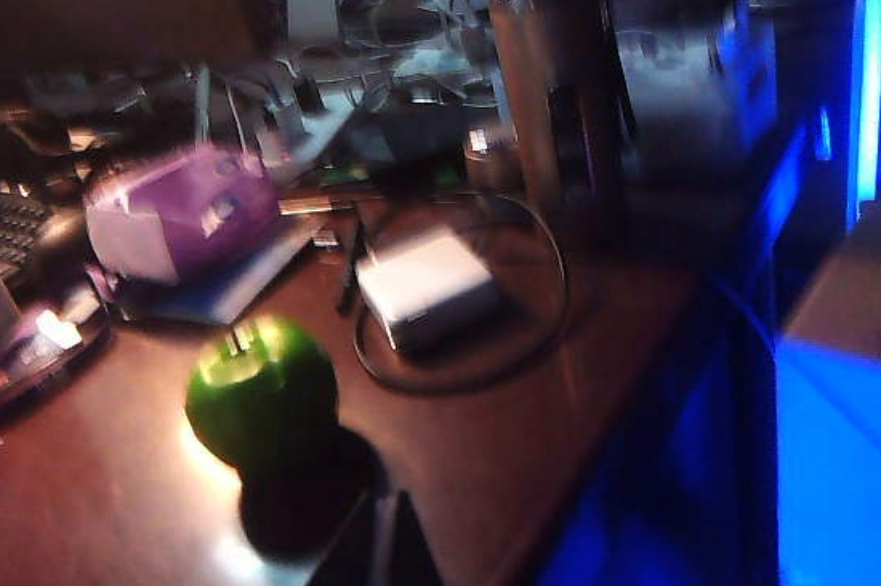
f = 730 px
range to the white power adapter at 428,287 from gripper tips	0.394 metres
gripper lateral delta to the apple at 260,407	0.092 metres to the left
the apple at 260,407 z distance from camera	0.368 metres
